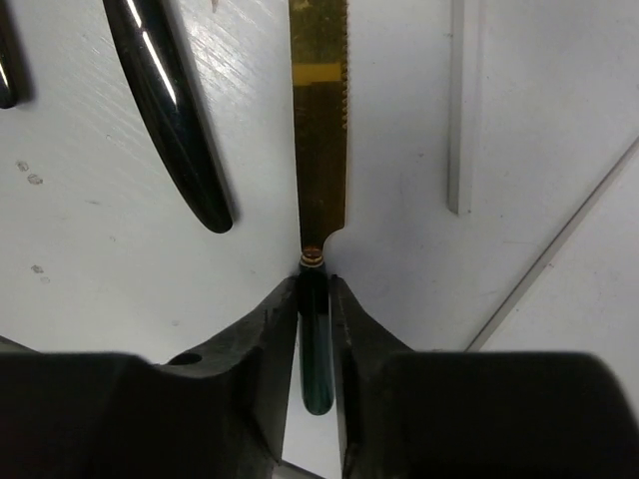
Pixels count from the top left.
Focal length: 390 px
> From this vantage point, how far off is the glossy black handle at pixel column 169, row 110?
4.3 inches.
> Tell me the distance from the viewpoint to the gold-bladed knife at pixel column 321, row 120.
4.6 inches.
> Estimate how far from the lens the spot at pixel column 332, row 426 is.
7.7 inches.
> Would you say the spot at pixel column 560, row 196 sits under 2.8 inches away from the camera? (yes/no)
No.
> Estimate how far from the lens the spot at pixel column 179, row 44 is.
4.2 inches.
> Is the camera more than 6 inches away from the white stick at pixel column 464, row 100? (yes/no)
No.
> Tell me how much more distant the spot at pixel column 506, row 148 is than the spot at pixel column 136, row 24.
0.8 inches.
